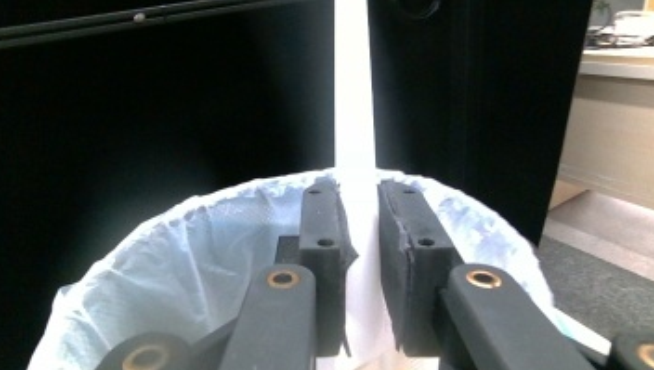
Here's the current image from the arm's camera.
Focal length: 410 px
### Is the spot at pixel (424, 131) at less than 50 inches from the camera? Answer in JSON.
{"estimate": false}

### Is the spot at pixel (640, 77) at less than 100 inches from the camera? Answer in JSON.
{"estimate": true}

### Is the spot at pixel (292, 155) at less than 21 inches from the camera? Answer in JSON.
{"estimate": false}

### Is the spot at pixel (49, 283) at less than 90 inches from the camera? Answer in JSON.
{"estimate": true}

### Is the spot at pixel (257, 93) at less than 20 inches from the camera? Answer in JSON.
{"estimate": false}

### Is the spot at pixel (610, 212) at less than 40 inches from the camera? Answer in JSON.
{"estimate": false}

